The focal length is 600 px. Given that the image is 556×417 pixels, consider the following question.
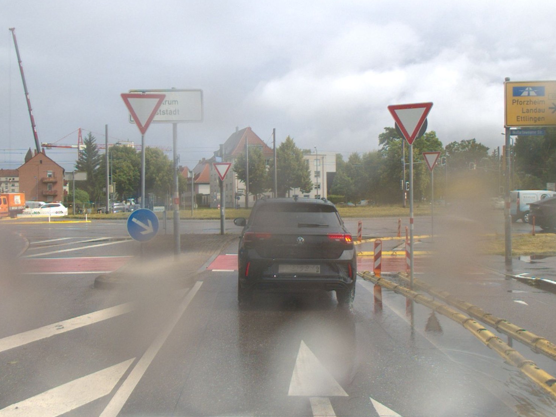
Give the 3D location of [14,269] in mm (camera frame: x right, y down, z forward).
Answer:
(-6439, 1423, 14639)

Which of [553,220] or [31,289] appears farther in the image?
[553,220]

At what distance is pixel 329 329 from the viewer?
8302 millimetres

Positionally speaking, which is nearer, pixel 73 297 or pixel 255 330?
pixel 255 330

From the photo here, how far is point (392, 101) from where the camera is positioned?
38.0ft

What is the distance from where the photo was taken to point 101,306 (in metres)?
8.75

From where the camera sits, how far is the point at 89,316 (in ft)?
26.2

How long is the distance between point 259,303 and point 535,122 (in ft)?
33.8

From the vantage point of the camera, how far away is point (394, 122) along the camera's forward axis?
11.5 m

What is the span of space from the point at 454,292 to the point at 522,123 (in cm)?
700

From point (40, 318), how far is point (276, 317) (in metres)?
3.28

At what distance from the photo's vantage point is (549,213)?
27.5 metres

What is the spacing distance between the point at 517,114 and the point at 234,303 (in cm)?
1026

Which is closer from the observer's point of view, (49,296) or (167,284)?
(49,296)

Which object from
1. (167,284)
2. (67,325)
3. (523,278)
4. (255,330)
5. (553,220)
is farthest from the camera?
(553,220)

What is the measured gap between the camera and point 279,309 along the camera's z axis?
27.4 ft

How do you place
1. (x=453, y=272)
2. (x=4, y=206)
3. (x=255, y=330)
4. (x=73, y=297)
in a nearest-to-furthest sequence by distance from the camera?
(x=255, y=330) < (x=73, y=297) < (x=453, y=272) < (x=4, y=206)

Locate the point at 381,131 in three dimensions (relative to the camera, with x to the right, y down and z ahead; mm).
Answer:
(1990, -1413, 11641)

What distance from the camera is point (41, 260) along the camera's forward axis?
17395mm

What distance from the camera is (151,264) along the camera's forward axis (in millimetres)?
14562

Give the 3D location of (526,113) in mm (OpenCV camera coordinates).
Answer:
(6284, -2279, 15344)

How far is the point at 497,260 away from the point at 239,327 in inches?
370

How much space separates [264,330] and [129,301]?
2.17 metres
